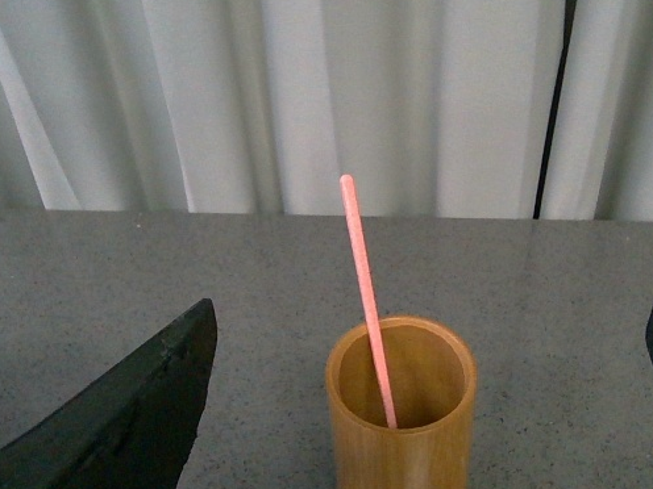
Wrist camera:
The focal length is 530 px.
1. how far do the fingers have to go forward to get to the holder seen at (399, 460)
I need it in inches.
3.3
2. Going by the picture from the wrist, should the gripper shift up or shift down to point at the holder?
down
